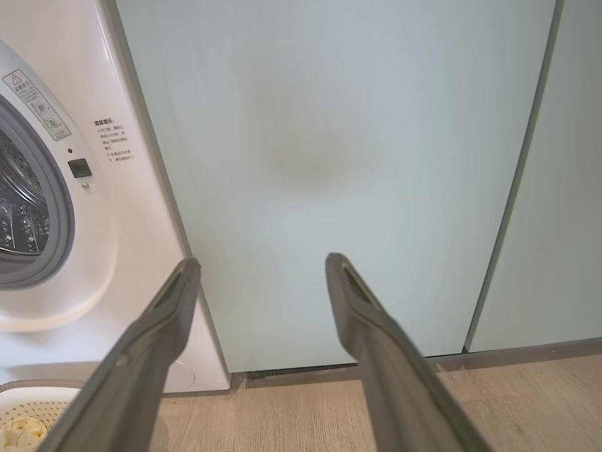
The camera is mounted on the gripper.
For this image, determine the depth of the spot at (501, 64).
About 329 millimetres

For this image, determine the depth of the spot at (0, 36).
About 255 millimetres

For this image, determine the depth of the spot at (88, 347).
About 490 millimetres

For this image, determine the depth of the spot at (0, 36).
About 255 millimetres

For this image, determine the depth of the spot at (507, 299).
About 510 millimetres

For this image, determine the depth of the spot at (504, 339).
About 561 millimetres

